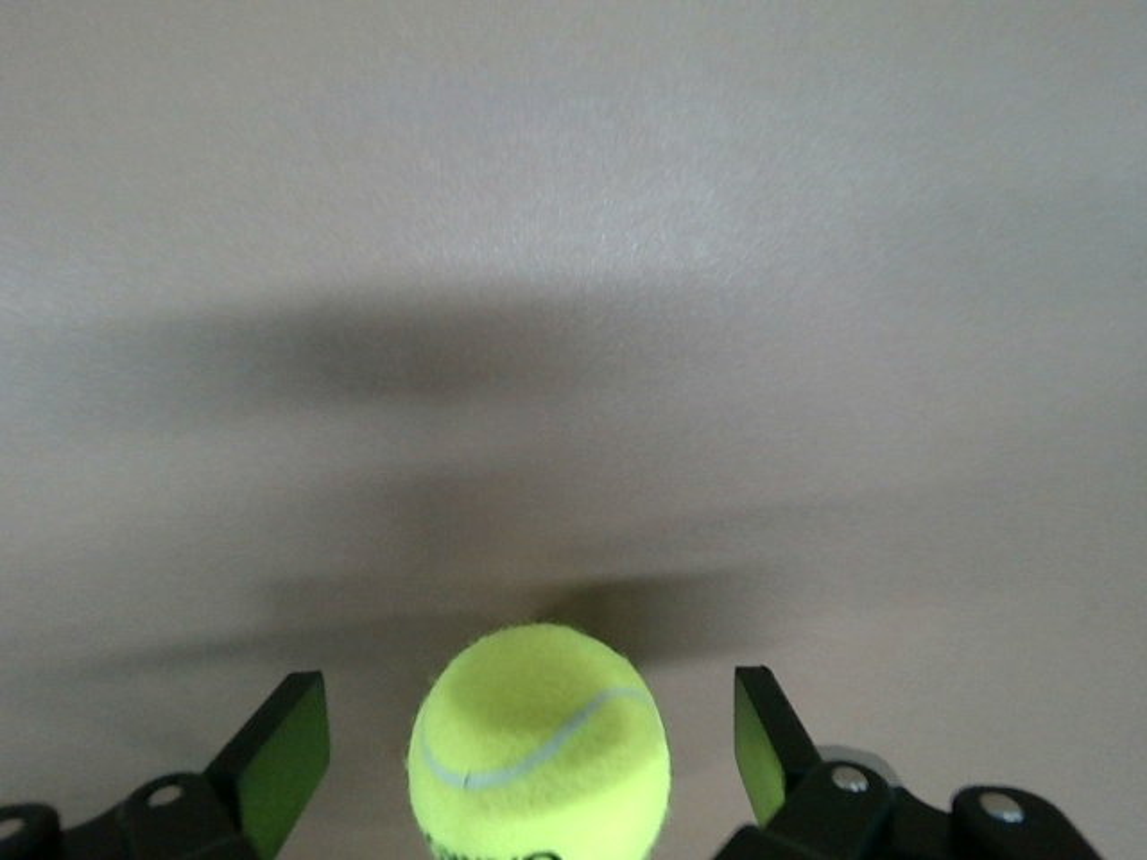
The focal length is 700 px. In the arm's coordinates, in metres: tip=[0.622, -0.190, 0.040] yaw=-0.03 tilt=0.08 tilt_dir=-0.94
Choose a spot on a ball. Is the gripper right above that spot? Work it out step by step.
Ball: pixel (542, 742)
Where the gripper would land: (532, 672)
Gap right in the image ~ 0.002 m
Gap up in the image ~ -0.010 m
Image right, in the arm's axes = (cos(yaw), sin(yaw)) = (cos(-0.03), sin(-0.03)) = (1.000, -0.030)
Image up, in the arm's axes = (-sin(yaw), cos(yaw)) = (0.030, 1.000)
Move = gap right * image right + gap up * image up = 0.002 * (1.000, -0.030) + (-0.010) * (0.030, 1.000) = (0.002, -0.010) m
Target = tip + move = (0.622, -0.190) + (0.002, -0.010) = (0.624, -0.200) m
Length of the move = sqrt(0.002**2 + (-0.010)**2) = 0.010 m
Lined up (within 0.02 m)? 0.010 < 0.02, so yes
